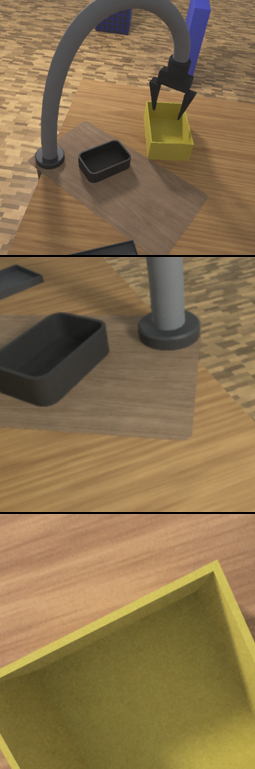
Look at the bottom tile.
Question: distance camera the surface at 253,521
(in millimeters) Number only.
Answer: 212

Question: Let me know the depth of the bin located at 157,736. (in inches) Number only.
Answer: 8.7

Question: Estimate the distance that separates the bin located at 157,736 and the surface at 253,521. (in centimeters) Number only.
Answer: 16.8

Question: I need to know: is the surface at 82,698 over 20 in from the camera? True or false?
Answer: false

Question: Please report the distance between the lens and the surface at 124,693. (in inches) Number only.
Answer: 8.8

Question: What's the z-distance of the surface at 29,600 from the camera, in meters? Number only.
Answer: 0.233

